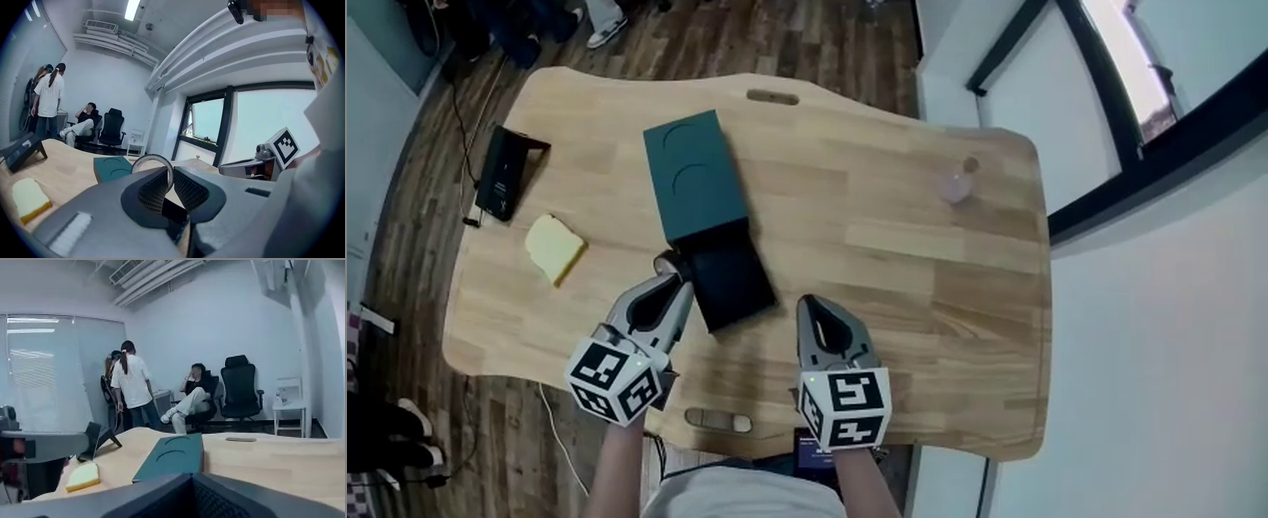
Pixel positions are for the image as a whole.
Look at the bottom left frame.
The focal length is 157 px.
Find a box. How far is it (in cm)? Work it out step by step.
Location: (172, 455)
Opposite edges: (144, 461), (203, 451)
Apparent size = √((203 - 144)² + (461 - 451)²) = 60 px
Real size ≈ 16.0 cm
Distance = focal length · real size / apparent size = 157 · 16.0 / 60 = 41.9 cm
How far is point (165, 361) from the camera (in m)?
3.036
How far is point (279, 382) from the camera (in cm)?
213.1
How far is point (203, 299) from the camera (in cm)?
244.8
